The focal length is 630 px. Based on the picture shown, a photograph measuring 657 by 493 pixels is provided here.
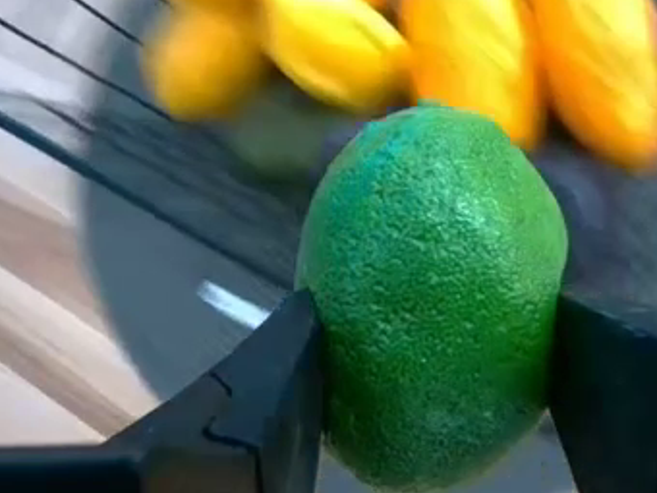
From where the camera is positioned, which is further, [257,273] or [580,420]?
[257,273]

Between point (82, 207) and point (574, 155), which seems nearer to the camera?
point (574, 155)

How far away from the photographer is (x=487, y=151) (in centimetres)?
9.9

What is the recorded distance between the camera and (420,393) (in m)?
0.093

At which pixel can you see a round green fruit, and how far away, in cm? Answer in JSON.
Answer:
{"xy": [433, 294], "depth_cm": 9.1}

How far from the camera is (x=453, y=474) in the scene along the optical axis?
3.88 inches

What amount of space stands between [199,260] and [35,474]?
30.8 centimetres

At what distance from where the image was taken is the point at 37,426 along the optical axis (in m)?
0.354

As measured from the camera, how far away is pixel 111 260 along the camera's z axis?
0.354 metres

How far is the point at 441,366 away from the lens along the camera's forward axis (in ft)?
0.301

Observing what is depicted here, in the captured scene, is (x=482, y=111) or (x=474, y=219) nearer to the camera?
(x=474, y=219)

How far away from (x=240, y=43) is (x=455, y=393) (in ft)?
0.781

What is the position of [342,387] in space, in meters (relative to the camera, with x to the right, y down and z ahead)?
(0.002, 0.021, 0.097)

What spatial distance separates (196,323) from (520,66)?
20.5 cm

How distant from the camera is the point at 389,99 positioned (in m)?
0.278

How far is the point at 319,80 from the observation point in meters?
0.265

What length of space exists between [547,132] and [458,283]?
0.747 feet

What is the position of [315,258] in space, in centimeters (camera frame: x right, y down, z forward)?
(-0.2, 0.2, 10.1)
